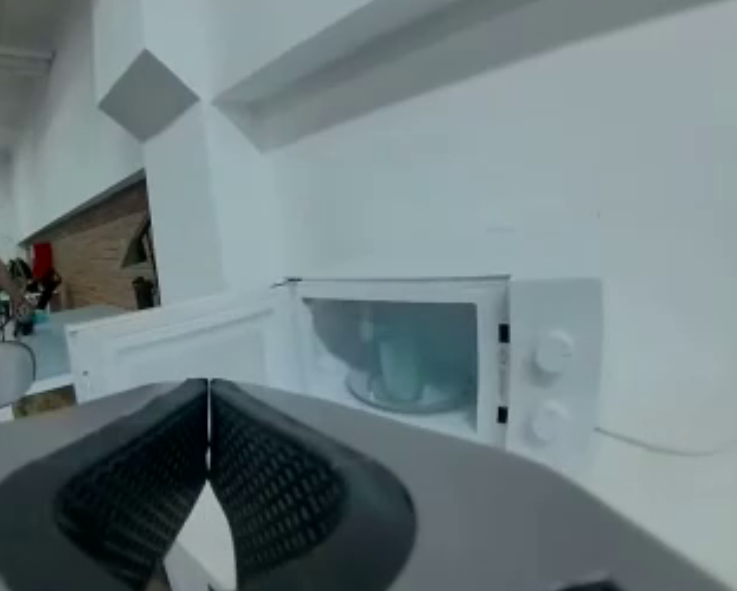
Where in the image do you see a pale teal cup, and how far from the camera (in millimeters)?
(409, 360), 588 millimeters

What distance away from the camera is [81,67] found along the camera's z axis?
1.25 meters

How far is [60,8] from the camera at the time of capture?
131.1 cm

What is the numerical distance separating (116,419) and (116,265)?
6.888ft

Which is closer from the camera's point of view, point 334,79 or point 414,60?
point 414,60

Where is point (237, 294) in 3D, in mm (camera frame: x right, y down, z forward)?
(-186, 3, 503)

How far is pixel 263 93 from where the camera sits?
2.658ft

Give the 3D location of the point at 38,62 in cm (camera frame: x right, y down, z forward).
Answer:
(-243.6, -174.4, 153.5)

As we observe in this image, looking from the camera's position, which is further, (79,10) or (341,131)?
(79,10)

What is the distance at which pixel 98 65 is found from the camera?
29.70 inches

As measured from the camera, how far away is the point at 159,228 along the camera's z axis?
982mm

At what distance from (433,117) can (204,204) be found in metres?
0.59

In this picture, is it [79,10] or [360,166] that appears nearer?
[360,166]

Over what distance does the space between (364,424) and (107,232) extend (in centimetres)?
220.7

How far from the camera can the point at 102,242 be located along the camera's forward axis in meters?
1.74

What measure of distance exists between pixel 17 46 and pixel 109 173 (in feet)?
6.60

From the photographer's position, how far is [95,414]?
2.85 inches

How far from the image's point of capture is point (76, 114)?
53.88 inches
